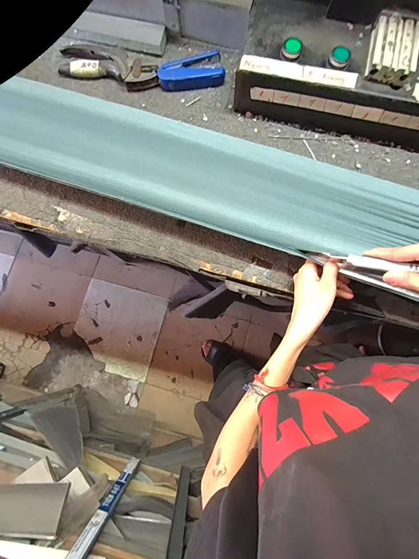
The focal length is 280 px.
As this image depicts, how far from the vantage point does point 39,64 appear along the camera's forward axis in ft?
1.653

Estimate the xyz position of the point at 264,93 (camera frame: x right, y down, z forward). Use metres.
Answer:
(0.086, -0.290, 0.442)

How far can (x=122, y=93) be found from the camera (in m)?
0.498

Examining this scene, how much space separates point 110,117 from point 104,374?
1.135 m

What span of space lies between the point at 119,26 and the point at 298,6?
302mm

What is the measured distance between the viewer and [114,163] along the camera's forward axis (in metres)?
0.430

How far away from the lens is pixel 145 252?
457mm

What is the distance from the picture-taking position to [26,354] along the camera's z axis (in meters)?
1.298

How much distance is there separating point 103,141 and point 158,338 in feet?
3.313

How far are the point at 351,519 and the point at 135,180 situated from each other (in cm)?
43.6

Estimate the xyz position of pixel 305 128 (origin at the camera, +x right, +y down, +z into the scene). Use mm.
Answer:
(164, -259, 484)

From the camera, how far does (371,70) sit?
39.4 cm

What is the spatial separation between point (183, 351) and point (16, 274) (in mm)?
889

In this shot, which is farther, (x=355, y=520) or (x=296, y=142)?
(x=296, y=142)

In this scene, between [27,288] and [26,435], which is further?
[27,288]

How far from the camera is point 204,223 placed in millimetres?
415

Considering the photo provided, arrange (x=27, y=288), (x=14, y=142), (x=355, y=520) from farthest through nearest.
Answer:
(x=27, y=288) > (x=14, y=142) > (x=355, y=520)

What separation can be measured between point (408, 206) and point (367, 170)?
0.355 ft

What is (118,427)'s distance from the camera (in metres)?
1.076

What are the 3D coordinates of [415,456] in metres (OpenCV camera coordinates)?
(0.134, 0.115, 0.184)

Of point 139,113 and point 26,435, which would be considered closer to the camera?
point 139,113

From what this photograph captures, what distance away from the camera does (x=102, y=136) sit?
43.7cm

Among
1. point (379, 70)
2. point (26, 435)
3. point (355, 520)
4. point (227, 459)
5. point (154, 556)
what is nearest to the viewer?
point (355, 520)
